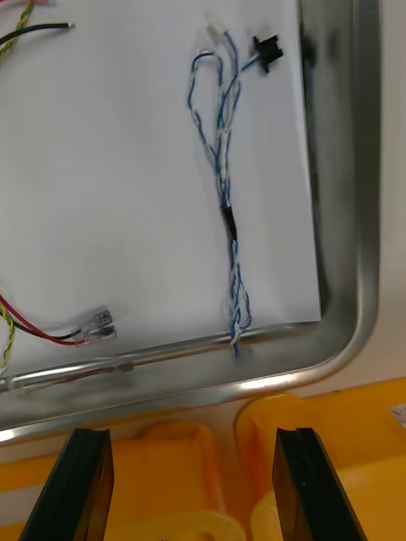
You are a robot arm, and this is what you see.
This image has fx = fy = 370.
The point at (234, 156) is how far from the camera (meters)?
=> Approximately 0.175 m.
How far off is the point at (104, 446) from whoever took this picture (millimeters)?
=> Approximately 98 mm.
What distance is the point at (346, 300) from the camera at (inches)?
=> Approximately 7.4 in.
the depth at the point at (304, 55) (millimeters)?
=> Approximately 161 mm.
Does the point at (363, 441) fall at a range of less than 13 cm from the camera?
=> No.
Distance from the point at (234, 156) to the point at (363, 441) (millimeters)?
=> Approximately 163 mm.
